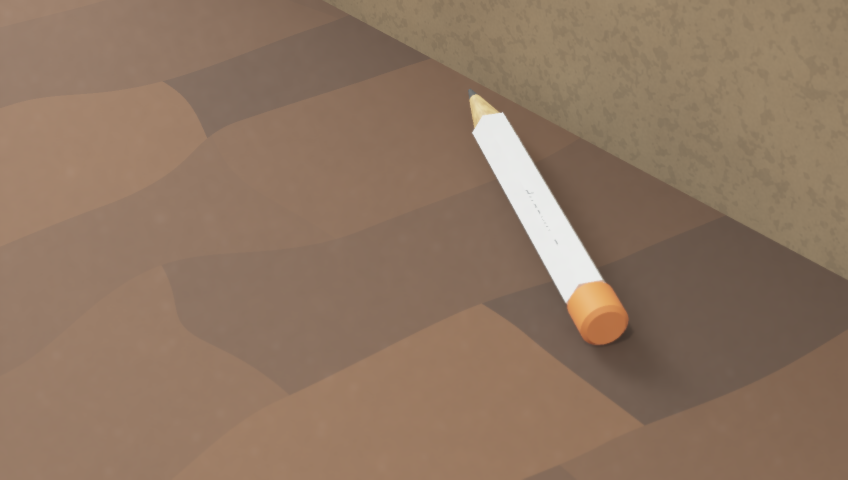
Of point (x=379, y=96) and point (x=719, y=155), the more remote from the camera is point (x=379, y=96).
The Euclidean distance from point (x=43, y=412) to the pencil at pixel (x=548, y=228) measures 12 cm.
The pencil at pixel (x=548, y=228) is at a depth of 32 cm.
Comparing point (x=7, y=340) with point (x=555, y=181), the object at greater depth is point (x=555, y=181).
